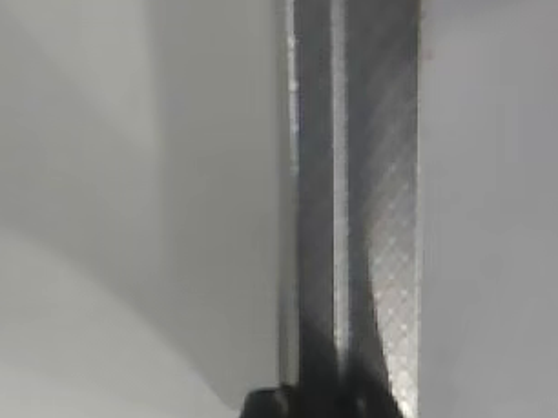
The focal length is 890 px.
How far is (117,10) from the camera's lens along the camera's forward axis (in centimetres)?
13.0

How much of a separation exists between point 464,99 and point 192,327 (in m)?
0.057

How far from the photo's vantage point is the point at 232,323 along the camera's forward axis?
14.7 centimetres

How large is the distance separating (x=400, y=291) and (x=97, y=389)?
5.3 cm

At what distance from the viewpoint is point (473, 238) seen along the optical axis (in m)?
0.144

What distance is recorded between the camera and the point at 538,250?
0.482ft

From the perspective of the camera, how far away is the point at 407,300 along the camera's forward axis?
0.477ft

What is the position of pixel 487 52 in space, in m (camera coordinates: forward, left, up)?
(0.135, -0.032, 0.024)

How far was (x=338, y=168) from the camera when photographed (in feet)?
0.451

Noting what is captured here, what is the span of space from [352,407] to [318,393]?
27 mm

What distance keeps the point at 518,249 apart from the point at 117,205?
0.065m

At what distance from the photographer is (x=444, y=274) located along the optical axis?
5.73 inches

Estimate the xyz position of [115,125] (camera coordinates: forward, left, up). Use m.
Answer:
(0.135, 0.024, 0.013)

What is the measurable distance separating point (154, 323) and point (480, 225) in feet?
0.182

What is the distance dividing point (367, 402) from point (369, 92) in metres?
0.048

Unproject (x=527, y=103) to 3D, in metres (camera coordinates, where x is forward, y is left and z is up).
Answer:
(0.139, -0.039, 0.016)

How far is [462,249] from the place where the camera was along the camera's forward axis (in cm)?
14.5

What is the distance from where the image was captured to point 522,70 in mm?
137
